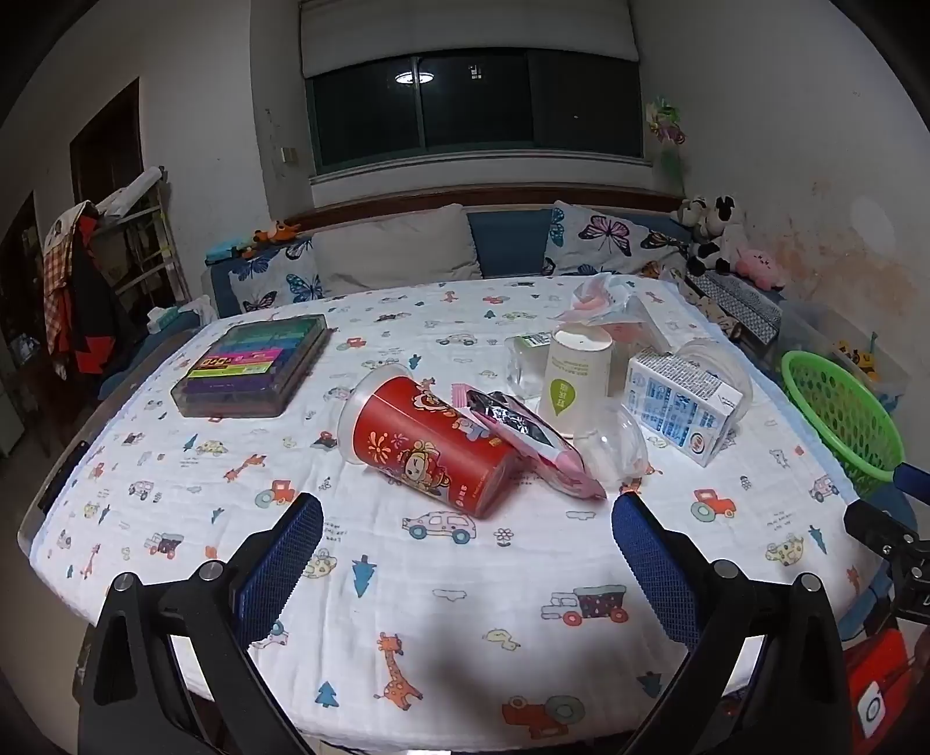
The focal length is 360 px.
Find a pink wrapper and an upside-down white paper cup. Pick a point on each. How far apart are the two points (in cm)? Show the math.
Pink wrapper: pixel (523, 448), depth ≈ 23.7 cm
Upside-down white paper cup: pixel (576, 378), depth ≈ 28.1 cm
Offset in the image plane ≈ 7.0 cm
Depth offset = 28.1 − 23.7 = 4.4 cm
Total distance = √(offset in the image plane² + depth offset²) = √(7.0² + 4.4²) = 8.3 cm
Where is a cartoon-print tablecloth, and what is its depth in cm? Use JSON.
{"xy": [407, 581], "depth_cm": 21.5}
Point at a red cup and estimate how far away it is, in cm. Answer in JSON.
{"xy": [430, 445], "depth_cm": 23.6}
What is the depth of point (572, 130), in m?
1.662
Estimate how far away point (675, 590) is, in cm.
6.4
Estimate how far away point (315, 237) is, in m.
1.188
